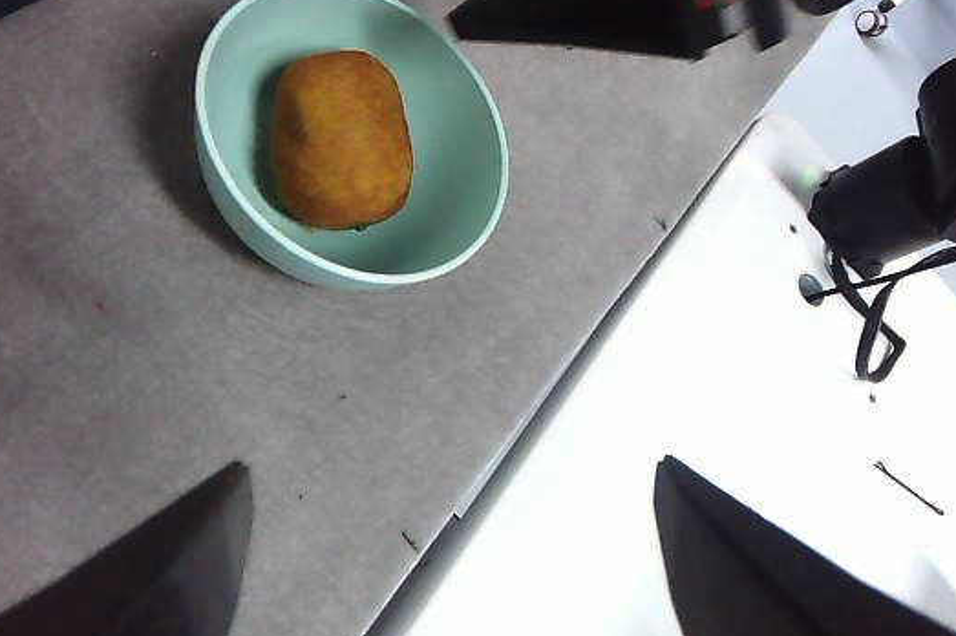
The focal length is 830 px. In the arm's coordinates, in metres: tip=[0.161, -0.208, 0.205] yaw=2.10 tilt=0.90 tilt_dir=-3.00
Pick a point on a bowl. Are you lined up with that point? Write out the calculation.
Bowl: at (289, 21)
Where the gripper would land if it went straight down: (215, 597)
Offset right in the picture ≈ -0.007 m, after correcting for the viewing angle (in raw pixels, the point is right of the landing spot)
Offset up in the picture ≈ 0.201 m
Picture right, in the arm's axes = (cos(yaw), sin(yaw)) = (cos(2.10), sin(2.10)) = (-0.505, 0.863)
Picture up, in the arm's axes = (-sin(yaw), cos(yaw)) = (-0.863, -0.505)
Move = offset right · picture right + offset up · picture up = -0.007 · (-0.505, 0.863) + 0.201 · (-0.863, -0.505) = (-0.170, -0.108) m
New position = tip + move = (0.161, -0.208) + (-0.170, -0.108) = (-0.009, -0.316) m
Distance to move = √((-0.170)² + (-0.108)²) = 0.201 m
Lined up (within 0.02 m)? 0.201 ≥ 0.02, so no
